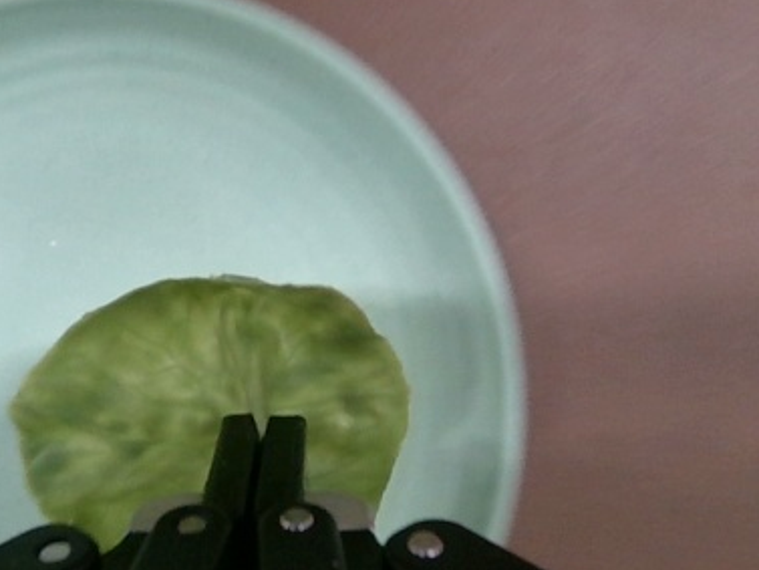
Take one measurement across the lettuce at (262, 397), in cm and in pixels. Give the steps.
Real size ≈ 7.9 cm
Endpoints: (15, 431), (406, 378)
Size in the image = √((406 − 15)² + (431 − 378)²) = 395 px
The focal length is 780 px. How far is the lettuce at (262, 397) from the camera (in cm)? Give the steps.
Depth = focal length × real size ÷ size in the image = 780 × 7.9 ÷ 395 = 15.6 cm
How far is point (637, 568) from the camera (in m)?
0.207
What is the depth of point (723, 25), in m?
0.225
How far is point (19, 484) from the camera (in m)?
0.200
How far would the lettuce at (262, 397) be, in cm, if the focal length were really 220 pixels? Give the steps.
Depth = focal length × real size ÷ size in the image = 220 × 7.9 ÷ 395 = 4.4 cm
